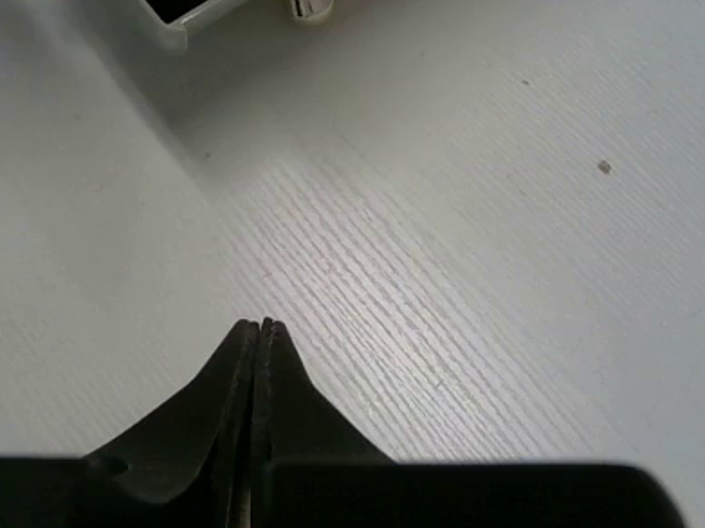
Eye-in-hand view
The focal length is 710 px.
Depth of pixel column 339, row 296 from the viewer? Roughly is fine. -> roughly 32 centimetres
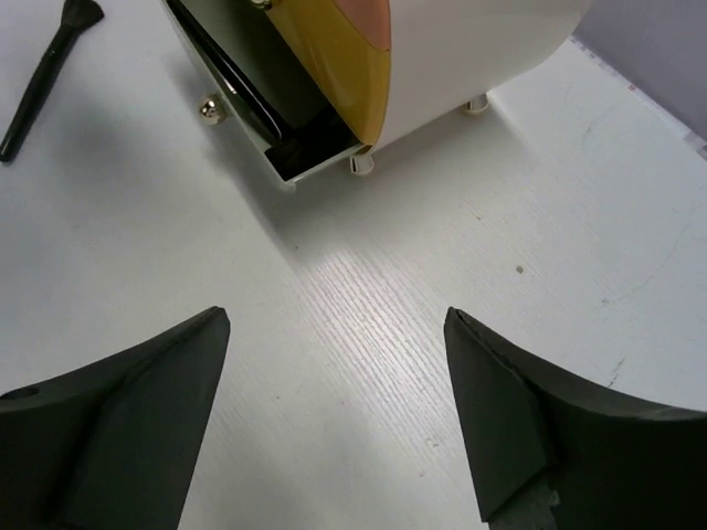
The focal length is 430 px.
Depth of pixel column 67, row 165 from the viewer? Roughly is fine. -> roughly 38 centimetres
